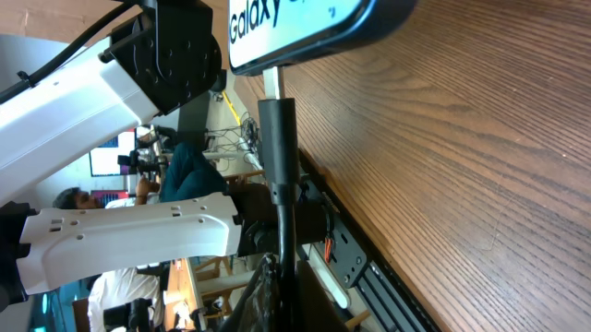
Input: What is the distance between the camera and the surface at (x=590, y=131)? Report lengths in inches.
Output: 8.3 in
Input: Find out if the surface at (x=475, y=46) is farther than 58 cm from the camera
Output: No
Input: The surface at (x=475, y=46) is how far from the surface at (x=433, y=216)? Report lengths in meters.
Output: 0.172 m
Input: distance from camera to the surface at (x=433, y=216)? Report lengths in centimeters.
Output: 31.8 cm
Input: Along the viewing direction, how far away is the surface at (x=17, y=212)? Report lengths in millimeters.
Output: 272 mm
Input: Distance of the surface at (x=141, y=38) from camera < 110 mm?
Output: No
